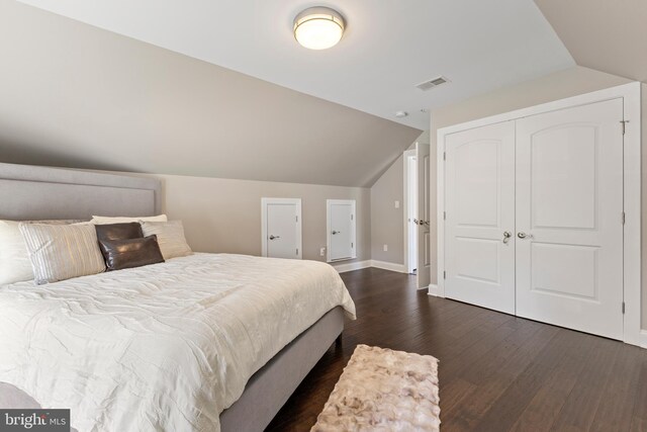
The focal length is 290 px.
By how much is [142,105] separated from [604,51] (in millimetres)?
3709

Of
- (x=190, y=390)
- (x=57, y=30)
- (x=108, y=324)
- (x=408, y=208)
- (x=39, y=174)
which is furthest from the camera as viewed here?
(x=408, y=208)

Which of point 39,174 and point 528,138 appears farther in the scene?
point 528,138

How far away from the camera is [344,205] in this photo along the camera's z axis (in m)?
5.27

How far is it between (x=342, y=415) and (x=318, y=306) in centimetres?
62

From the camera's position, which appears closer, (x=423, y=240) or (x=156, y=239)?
(x=156, y=239)

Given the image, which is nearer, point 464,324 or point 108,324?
point 108,324

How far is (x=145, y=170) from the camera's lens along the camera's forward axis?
319 centimetres

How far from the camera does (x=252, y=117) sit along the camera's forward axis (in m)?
3.19

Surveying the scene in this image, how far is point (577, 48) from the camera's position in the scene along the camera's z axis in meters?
2.21

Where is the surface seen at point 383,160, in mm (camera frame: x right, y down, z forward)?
(1062, -982, 5043)

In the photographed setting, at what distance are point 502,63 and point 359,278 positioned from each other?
3.37 meters

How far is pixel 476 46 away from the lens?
7.47ft

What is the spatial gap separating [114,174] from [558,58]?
14.1ft

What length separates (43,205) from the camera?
2412 millimetres

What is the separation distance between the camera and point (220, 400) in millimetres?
1004

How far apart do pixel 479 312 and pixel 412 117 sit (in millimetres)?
2669

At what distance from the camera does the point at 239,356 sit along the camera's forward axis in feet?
3.71

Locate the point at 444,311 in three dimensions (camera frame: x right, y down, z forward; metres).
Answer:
(1.35, 1.06, 3.19)

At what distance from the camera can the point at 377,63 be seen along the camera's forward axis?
2.54 meters

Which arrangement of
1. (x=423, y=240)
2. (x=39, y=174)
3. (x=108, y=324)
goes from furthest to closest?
1. (x=423, y=240)
2. (x=39, y=174)
3. (x=108, y=324)

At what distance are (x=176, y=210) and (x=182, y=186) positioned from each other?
1.00 ft

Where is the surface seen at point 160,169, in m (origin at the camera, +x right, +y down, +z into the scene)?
(-1.86, -0.53, 3.26)
